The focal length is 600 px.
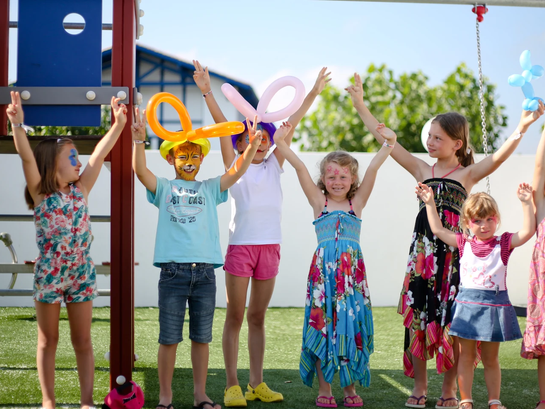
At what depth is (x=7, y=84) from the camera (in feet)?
10.4

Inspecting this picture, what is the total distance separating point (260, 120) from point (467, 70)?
34.2 m

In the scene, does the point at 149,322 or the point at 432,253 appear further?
the point at 149,322

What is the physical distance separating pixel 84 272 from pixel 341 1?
2329 mm

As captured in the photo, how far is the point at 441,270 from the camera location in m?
3.22

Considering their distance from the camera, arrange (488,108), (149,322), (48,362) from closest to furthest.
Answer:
1. (48,362)
2. (149,322)
3. (488,108)

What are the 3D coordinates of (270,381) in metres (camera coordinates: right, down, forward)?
(-0.01, 1.11, 3.75)

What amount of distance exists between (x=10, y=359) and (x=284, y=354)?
1993mm

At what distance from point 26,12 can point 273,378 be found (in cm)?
258

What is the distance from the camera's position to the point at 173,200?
3034 millimetres

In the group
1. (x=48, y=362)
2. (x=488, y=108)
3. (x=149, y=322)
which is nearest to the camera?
(x=48, y=362)

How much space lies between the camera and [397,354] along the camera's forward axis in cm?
478

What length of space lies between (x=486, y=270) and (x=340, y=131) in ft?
124

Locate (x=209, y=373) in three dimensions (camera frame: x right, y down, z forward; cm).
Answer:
(-42, 112, 397)

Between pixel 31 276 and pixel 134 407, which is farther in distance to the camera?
pixel 31 276

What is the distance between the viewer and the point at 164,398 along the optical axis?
294cm

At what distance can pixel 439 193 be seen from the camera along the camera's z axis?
3.26m

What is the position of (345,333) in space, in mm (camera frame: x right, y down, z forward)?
(386, 679, 3132)

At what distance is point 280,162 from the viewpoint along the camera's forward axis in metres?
3.53

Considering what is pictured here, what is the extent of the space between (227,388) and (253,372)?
0.63 feet

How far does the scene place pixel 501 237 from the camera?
2986 mm

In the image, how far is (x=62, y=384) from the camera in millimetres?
3528
